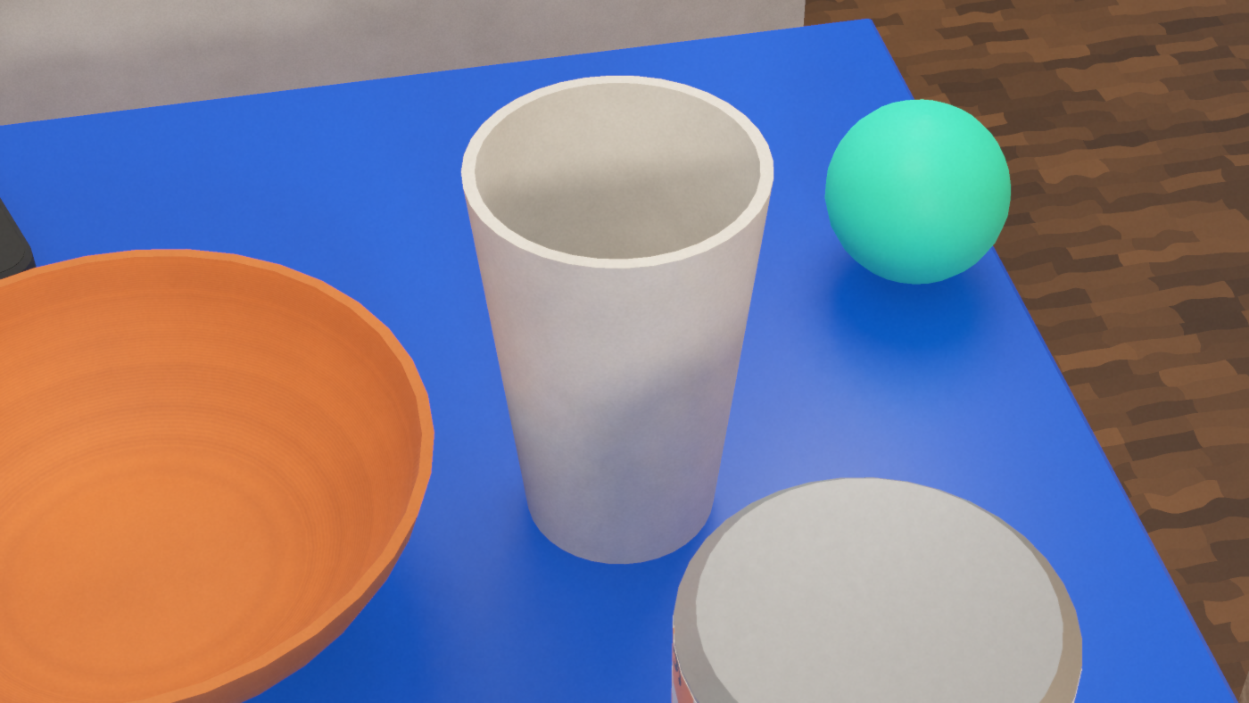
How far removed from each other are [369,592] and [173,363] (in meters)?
0.120

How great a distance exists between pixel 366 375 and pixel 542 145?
82mm

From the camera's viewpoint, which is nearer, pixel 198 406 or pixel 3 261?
pixel 198 406

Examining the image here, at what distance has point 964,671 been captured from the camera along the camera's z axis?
344 mm

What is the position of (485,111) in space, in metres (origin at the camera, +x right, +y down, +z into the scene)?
(-0.046, -0.079, 0.650)

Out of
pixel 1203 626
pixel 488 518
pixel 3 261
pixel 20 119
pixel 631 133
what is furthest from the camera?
pixel 1203 626

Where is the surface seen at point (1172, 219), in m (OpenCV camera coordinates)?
(0.493, -0.118, 1.762)

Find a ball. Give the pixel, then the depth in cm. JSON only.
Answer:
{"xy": [918, 191], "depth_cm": 54.8}

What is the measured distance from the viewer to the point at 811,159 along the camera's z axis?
0.630 m

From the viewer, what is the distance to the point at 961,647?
348 millimetres

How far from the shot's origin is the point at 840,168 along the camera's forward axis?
56.4 centimetres

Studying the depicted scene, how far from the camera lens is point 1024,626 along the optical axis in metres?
0.351

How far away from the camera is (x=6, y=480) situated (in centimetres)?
51.8

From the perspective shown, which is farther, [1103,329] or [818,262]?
[1103,329]

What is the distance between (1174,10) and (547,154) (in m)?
1.663

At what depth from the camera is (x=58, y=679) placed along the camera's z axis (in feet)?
1.557

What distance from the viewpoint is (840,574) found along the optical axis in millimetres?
360

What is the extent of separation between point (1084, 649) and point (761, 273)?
0.525 ft
